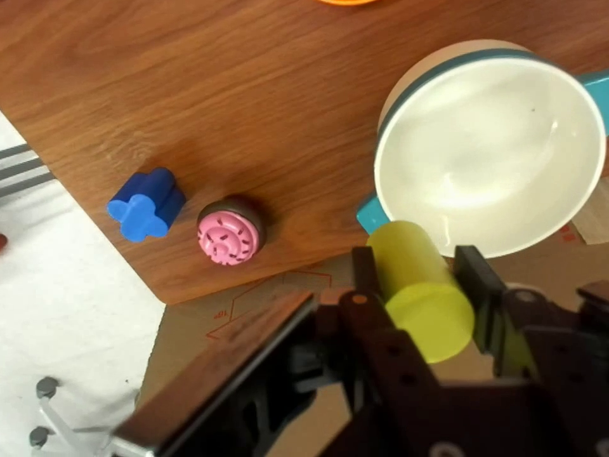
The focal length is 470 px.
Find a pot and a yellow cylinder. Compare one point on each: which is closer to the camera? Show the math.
Pot: pixel (490, 146), depth ≈ 31.5 cm
Yellow cylinder: pixel (420, 298), depth ≈ 13.4 cm
Compare the depths: 13.4 < 31.5
Closer: yellow cylinder
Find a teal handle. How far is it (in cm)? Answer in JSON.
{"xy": [370, 214], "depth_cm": 28.4}
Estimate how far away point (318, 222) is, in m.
0.36
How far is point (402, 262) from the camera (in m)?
0.15
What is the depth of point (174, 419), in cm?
8.3
